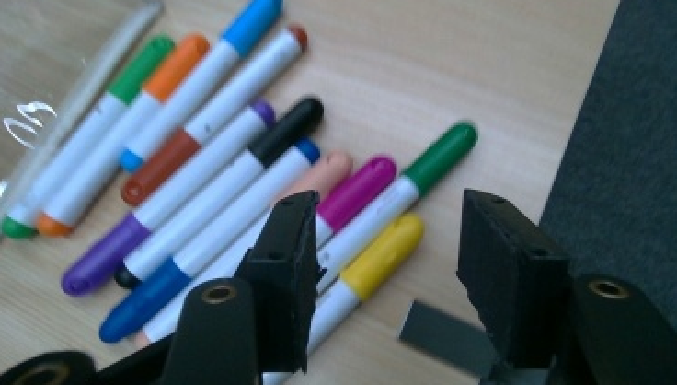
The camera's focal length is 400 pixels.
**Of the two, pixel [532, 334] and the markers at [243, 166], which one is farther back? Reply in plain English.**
Probably the markers at [243, 166].

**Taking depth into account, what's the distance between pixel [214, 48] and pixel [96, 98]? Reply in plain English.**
Best guess: 3.0 inches.

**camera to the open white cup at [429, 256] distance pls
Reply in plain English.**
I don't see the open white cup anywhere in the frame.

